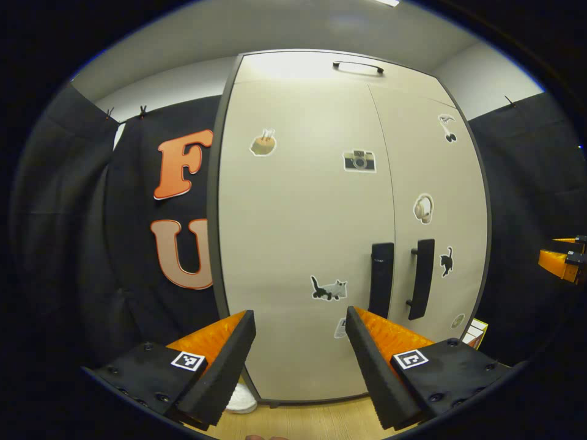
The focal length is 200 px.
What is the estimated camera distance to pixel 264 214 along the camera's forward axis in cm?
27.9

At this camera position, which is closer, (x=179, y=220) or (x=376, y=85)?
(x=376, y=85)

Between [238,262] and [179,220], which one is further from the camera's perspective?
[179,220]

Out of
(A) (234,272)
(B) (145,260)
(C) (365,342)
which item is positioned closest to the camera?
(C) (365,342)

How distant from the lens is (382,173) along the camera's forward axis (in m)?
0.287

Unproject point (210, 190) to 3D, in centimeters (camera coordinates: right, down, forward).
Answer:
(-12.9, -5.2, 28.1)

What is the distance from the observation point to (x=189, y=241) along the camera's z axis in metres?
0.682

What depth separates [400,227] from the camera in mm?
282

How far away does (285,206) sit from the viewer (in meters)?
0.281

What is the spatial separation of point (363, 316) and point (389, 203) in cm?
22.2

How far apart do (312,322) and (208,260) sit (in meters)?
0.545

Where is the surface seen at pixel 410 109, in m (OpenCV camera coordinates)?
(0.250, -0.274, 0.302)

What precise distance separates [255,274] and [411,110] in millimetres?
478

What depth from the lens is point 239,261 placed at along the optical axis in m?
0.274

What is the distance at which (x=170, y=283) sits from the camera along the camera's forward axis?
0.687 meters

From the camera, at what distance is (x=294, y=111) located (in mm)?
294

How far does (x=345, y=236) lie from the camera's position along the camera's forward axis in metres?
0.279

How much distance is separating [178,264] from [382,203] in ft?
2.492

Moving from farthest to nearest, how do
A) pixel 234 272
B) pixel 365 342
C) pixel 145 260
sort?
pixel 145 260 → pixel 234 272 → pixel 365 342

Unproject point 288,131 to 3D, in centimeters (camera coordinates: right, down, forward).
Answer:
(-0.8, -16.5, 29.0)

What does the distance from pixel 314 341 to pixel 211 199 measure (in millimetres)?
313

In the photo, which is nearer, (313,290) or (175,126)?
(313,290)

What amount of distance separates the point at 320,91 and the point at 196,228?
0.653 m
